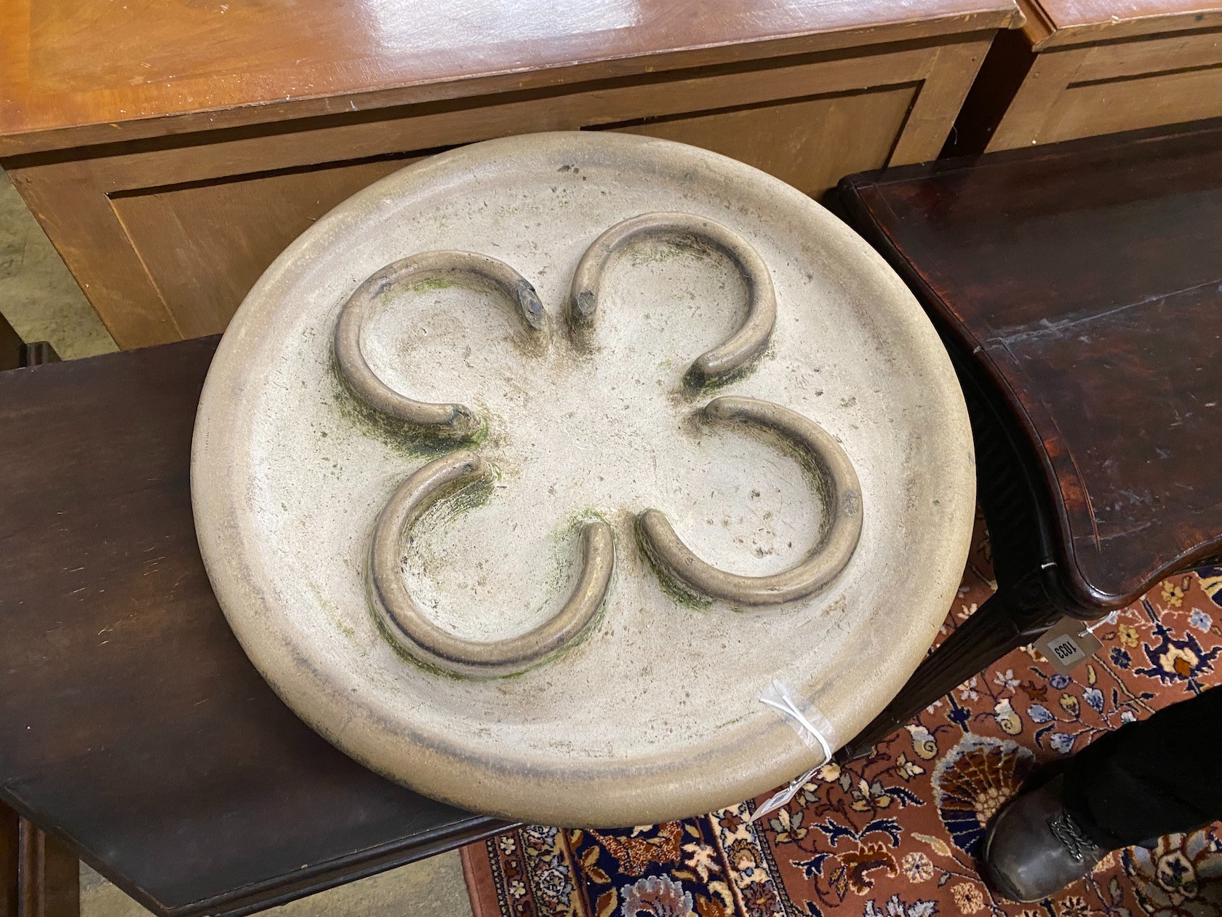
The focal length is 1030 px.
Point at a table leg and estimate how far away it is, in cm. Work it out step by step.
Position in the image: (961, 659)
Edges: (836, 757), (1044, 600)
Size in pixels = √((1044 − 836)² + (757 − 600)²) = 261 px
Actual size ≈ 21.6 cm
Distance from the camera = focal length × actual size ÷ size in pixels = 1030 × 21.6 ÷ 261 = 85.2 cm
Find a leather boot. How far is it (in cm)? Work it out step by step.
Position in the image: (1036, 846)
Edges: (997, 893), (1063, 780)
Size in pixels = √((1063 − 997)² + (893 − 780)²) = 131 px
Actual size ≈ 12.4 cm
Distance from the camera = focal length × actual size ÷ size in pixels = 1030 × 12.4 ÷ 131 = 97.5 cm
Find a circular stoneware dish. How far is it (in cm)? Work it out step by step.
Position in the image: (583, 476)
Edges: (192, 463), (968, 494)
Size in pixels = √((968 − 192)² + (494 − 463)²) = 777 px
Actual size ≈ 52.6 cm
Distance from the camera = focal length × actual size ÷ size in pixels = 1030 × 52.6 ÷ 777 = 69.7 cm
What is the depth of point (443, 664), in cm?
63.5
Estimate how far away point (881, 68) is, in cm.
85.9
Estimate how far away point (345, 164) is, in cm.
81.9
